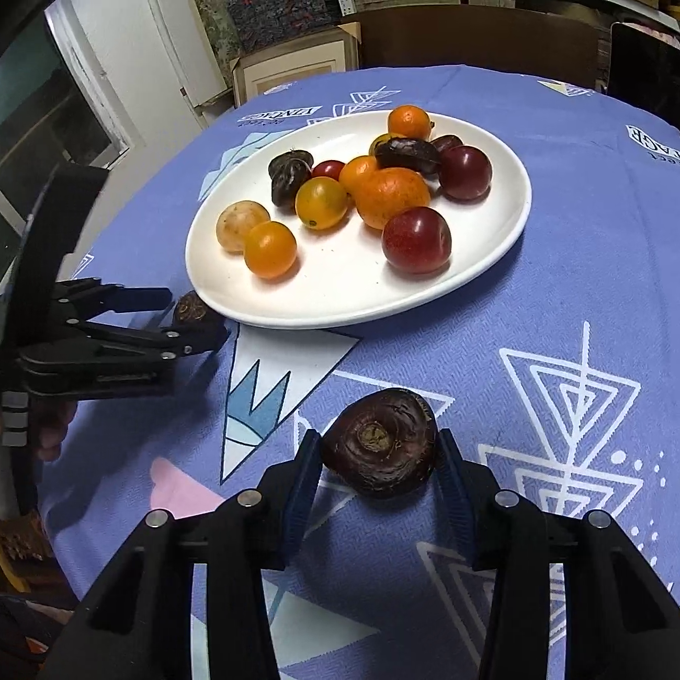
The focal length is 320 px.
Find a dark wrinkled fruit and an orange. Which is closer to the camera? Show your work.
Dark wrinkled fruit: pixel (378, 444), depth ~ 10.8 cm
Orange: pixel (387, 192), depth ~ 17.1 cm
Comparison: 10.8 < 17.1
Closer: dark wrinkled fruit
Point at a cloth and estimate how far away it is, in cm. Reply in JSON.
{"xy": [614, 366], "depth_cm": 14.3}
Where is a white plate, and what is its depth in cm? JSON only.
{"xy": [344, 282], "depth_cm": 19.1}
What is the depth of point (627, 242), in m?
0.175
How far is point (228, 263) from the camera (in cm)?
21.4
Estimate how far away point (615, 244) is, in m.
0.176
